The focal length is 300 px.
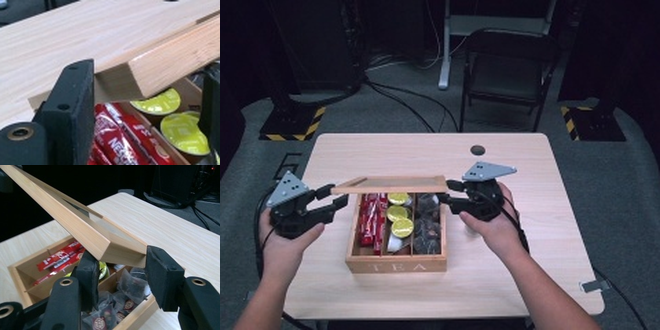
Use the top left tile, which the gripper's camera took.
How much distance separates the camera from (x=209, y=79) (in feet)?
0.27

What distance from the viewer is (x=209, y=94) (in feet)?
0.27

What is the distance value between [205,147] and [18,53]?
32.3cm

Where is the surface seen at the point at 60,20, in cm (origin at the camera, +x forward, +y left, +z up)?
(53.1, 8.7, 11.0)

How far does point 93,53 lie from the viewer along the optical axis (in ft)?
1.52

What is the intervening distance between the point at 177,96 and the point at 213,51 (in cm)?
21.8

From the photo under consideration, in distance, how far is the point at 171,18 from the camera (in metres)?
0.52

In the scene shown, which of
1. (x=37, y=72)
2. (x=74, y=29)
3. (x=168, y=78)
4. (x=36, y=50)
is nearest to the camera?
(x=168, y=78)

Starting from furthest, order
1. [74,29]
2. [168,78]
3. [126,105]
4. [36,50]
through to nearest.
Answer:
[74,29] → [36,50] → [126,105] → [168,78]

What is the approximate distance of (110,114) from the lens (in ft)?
0.91

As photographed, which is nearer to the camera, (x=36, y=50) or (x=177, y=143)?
(x=177, y=143)

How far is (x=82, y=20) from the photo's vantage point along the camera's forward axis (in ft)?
1.73

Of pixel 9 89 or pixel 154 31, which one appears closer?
pixel 9 89

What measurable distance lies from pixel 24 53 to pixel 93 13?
0.15m

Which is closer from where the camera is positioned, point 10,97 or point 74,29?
point 10,97

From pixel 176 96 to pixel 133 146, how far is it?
0.252 ft

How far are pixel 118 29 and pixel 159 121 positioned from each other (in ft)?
0.83

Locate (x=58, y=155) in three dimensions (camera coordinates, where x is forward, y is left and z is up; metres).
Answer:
(0.078, 0.013, -0.019)

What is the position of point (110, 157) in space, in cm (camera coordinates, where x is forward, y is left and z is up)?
(25.3, 0.0, -6.2)

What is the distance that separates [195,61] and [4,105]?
35.1 centimetres

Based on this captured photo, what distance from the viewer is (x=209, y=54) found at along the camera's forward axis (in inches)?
3.36

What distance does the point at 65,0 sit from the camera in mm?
1705

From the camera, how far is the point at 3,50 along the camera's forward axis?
1.559 feet
